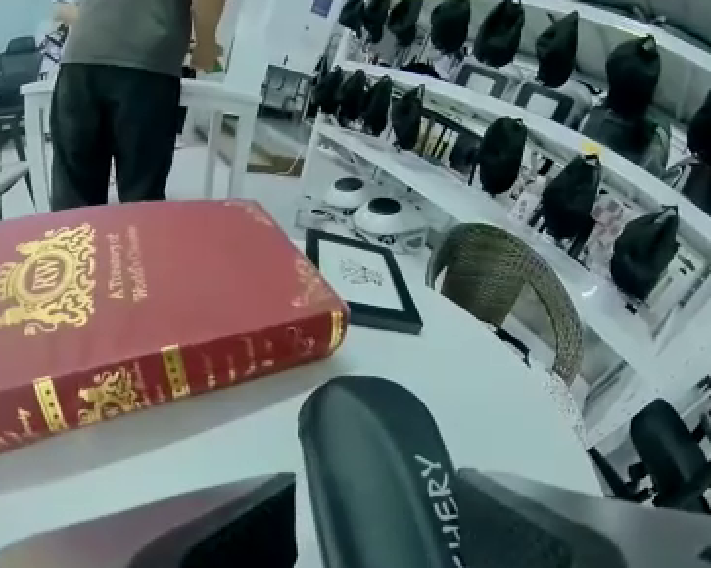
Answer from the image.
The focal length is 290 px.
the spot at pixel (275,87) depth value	3915 millimeters
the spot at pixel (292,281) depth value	195 millimeters
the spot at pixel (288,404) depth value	171 millimeters
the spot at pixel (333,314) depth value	184 millimeters
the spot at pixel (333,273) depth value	302 millimeters
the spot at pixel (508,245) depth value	780 millimeters
